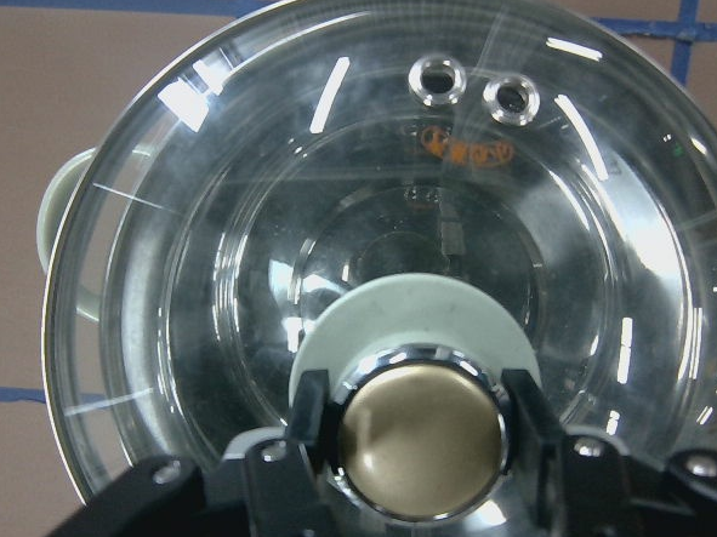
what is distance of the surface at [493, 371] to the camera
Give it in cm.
approx. 15 cm
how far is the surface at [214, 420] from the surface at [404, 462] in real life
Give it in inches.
approx. 4 in
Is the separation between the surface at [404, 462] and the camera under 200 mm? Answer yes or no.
yes
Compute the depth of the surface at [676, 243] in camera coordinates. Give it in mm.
approx. 202 mm
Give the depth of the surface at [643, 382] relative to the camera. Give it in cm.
approx. 21 cm
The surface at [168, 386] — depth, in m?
approx. 0.21 m
